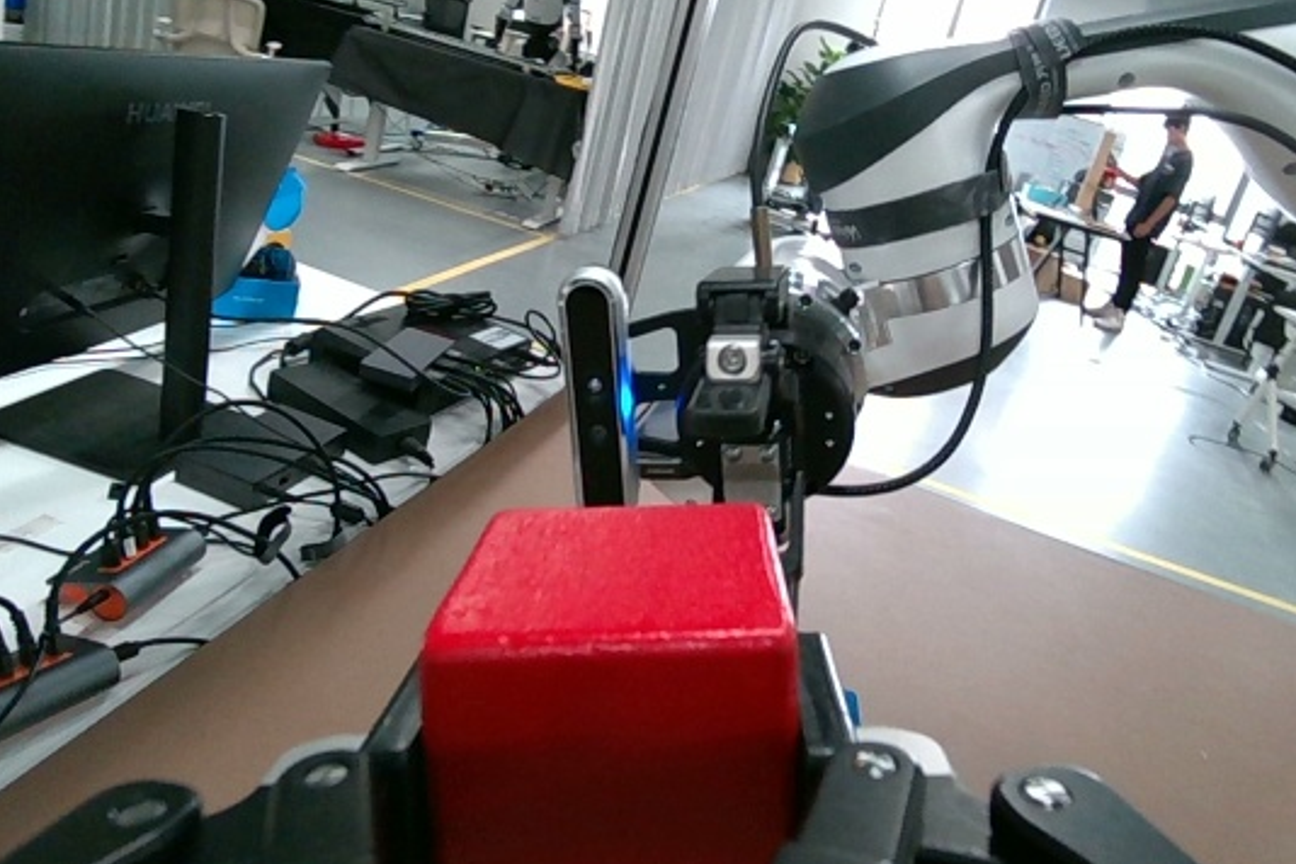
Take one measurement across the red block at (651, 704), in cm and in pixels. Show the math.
Physical size ~ 5.0 cm
Opposite edges: (422, 712), (798, 699)
Size in the image = sqrt((798 - 422)**2 + (712 - 699)**2) = 376 px
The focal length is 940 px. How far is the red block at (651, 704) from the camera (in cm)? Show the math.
Distance = focal length * physical size / size in the image = 940 * 5.0 / 376 = 12.5 cm
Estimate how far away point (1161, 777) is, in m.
0.87
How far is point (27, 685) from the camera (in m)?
0.60
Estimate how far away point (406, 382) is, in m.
1.10
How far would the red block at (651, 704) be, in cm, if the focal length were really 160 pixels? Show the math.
Distance = focal length * physical size / size in the image = 160 * 5.0 / 376 = 2.1 cm
